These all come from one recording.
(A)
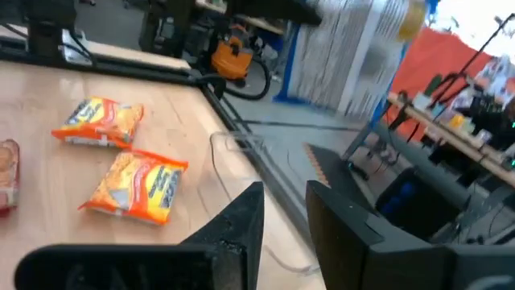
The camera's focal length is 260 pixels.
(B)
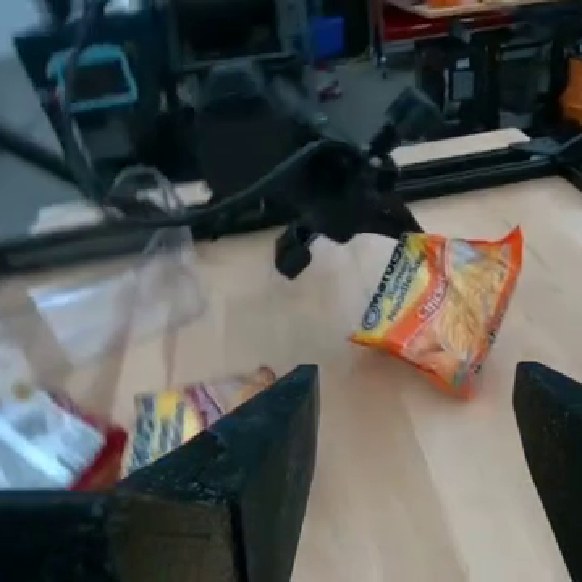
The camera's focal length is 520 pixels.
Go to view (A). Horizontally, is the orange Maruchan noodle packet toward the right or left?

Left.

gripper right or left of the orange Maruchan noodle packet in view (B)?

Left.

